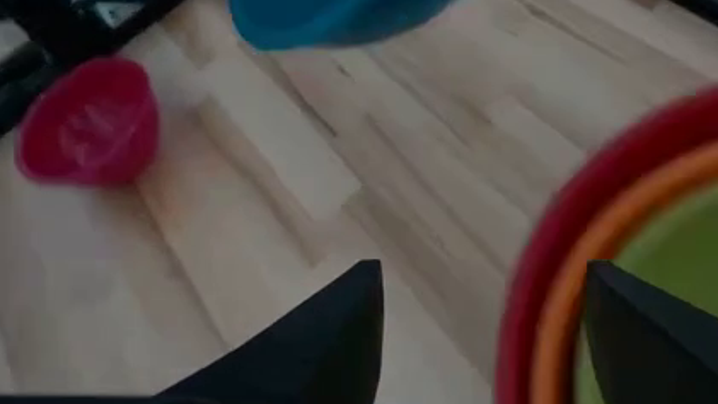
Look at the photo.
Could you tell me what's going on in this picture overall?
A robot's black gripper fingers are reaching over a light, wood-patterned surface. Nested bowls in red, orange and green are on the right, with a small pink cup on the left and part of a blue object at the top. The view is somewhat dim and blurry.
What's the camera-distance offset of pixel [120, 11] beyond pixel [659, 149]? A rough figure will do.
329mm
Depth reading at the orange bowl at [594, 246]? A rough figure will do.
220mm
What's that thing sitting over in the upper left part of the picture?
It looks like a small, deep pink cup or bowl.
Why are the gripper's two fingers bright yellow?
They aren't yellow; the gripper's fingers are black.
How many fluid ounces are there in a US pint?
16 fluid ounces
